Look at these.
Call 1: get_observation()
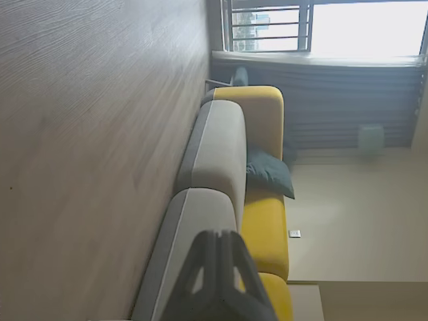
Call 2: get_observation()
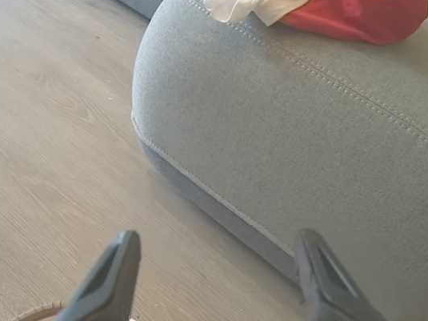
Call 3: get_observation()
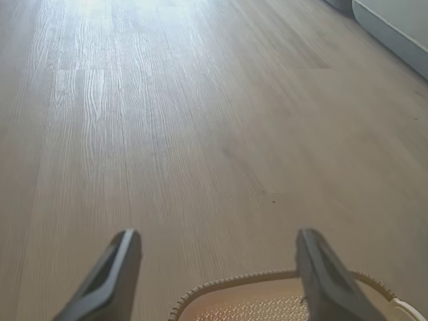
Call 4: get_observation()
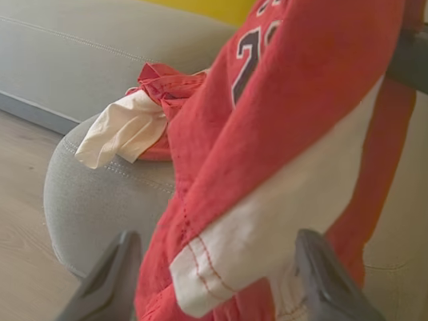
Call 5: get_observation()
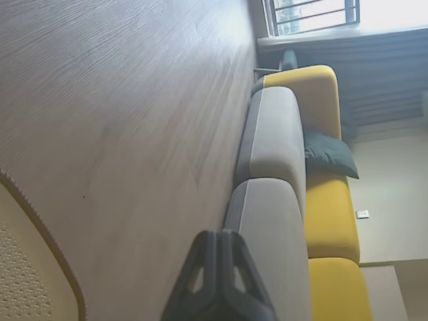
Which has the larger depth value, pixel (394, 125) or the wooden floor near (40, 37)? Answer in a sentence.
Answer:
Pixel (394, 125) is more distant.
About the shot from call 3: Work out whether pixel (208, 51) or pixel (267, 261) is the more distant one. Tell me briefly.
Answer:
pixel (208, 51)
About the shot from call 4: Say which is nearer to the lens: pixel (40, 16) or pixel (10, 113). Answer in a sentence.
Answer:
Pixel (40, 16) is closest.
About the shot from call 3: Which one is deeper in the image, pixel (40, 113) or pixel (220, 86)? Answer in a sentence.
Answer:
I think pixel (220, 86).
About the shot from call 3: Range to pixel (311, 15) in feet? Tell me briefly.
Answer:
5.9 feet from the camera.
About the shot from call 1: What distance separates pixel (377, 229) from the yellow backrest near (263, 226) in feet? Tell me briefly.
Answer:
roughly 3.2 feet
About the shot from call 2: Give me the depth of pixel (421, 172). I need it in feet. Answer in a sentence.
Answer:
Pixel (421, 172) sits about 1.3 feet away.
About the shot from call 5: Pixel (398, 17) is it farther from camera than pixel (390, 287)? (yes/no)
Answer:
yes
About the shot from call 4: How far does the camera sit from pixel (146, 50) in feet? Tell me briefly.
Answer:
Somewhere near 3.3 feet.
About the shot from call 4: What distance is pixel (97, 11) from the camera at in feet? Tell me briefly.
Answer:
Close to 4.0 feet.
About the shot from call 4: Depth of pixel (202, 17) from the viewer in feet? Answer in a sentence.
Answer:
Pixel (202, 17) sits about 4.4 feet away.
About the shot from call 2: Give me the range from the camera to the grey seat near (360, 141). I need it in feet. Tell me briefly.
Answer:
1.4 feet.
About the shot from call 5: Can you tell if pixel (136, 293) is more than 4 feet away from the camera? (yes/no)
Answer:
no
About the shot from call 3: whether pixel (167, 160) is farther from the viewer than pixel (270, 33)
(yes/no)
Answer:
no
